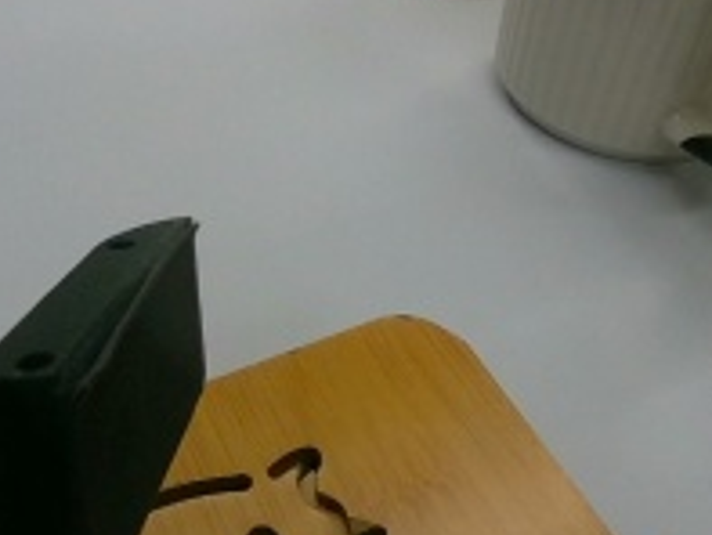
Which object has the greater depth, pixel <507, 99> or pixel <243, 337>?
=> Pixel <507, 99>.
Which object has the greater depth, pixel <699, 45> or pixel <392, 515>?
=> Pixel <699, 45>.
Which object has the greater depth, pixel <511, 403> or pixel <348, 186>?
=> Pixel <348, 186>.
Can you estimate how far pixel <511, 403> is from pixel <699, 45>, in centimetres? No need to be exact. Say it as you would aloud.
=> Eleven centimetres.
